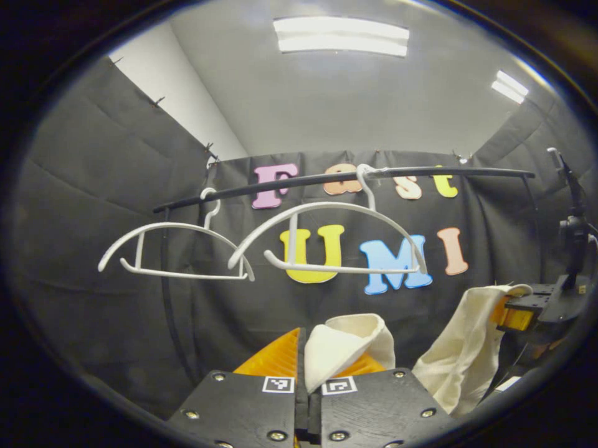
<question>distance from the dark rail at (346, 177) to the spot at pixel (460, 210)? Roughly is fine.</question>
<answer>About 38 inches, straight-line.</answer>
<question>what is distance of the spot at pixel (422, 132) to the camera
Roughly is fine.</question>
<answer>Roughly 82 inches from the viewpoint.</answer>
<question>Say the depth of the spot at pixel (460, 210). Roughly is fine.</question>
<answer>Maybe 34 inches.</answer>
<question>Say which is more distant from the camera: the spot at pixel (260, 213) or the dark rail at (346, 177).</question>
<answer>It would be the spot at pixel (260, 213).</answer>
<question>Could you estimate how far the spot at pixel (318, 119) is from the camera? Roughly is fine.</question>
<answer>Somewhere near 87 inches.</answer>
